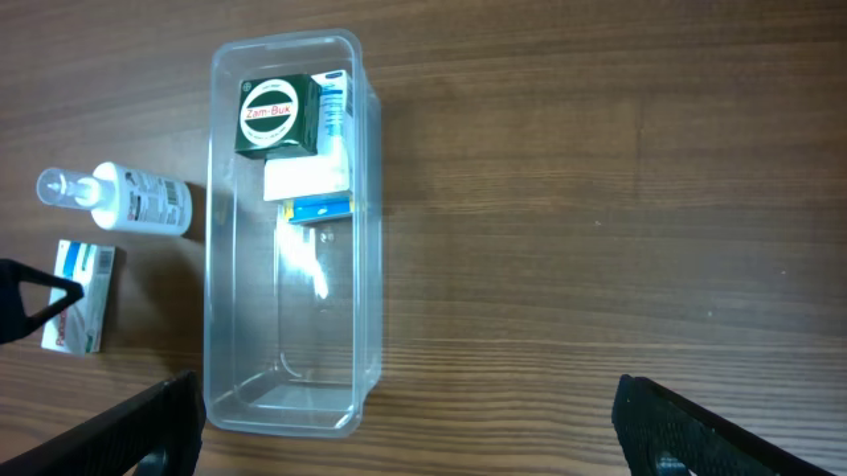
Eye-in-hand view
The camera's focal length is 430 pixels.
Question: Quick one: is the small white bottle under 4 centimetres wide?
Answer: No

Question: gripper aperture needed for the green Zam-Buk box, in centimeters?
Answer: About 6.6 centimetres

Question: the depth at the container near x=293, y=339, in centimeters?
Answer: About 43.4 centimetres

Question: Checking: how far is the green Zam-Buk box from my camera right now, in centimeters?
Answer: About 34.4 centimetres

